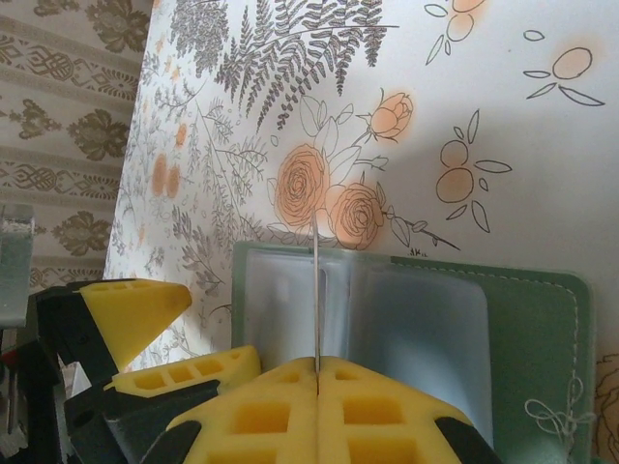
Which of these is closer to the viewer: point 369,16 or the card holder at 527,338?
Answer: The card holder at 527,338
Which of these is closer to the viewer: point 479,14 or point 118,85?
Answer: Point 479,14
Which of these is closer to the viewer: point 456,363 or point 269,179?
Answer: Point 456,363
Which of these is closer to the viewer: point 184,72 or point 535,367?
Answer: Point 535,367
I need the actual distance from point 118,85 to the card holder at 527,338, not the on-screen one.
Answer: Approximately 54.4 centimetres
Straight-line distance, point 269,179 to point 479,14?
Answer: Approximately 12.0 centimetres
